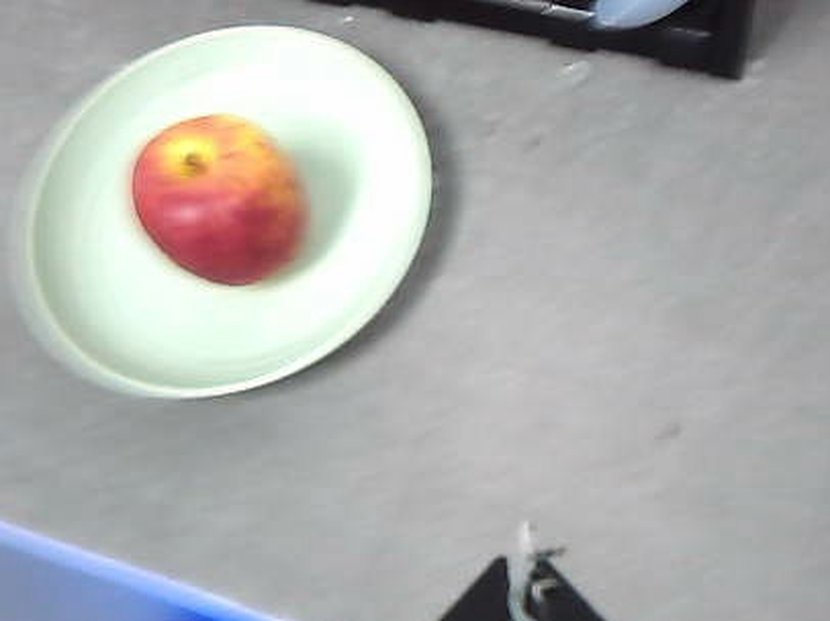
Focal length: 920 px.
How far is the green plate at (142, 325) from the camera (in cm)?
45.2
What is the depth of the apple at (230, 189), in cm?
40.0
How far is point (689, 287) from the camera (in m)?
0.427
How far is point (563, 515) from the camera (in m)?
0.400
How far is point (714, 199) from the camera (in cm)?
44.0
